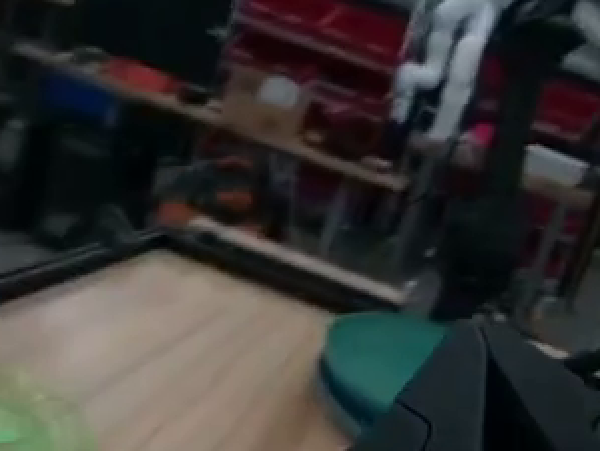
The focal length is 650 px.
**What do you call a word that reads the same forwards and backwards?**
It is called a palindrome.

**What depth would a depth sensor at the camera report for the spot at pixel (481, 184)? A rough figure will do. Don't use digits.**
seventy centimetres

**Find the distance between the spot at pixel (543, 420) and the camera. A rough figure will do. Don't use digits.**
seven centimetres

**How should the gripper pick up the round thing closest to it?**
Grip its rim gently, keeping it level.

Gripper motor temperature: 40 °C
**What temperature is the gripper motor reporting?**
40 °C

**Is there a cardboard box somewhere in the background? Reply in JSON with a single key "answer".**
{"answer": "yes"}

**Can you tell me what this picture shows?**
A blurry view past a dark gripper shows a round teal object on a wooden tabletop with a black edge, with a cluttered workshop and red bins behind it.

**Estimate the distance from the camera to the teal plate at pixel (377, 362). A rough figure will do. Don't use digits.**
fifty-six centimetres

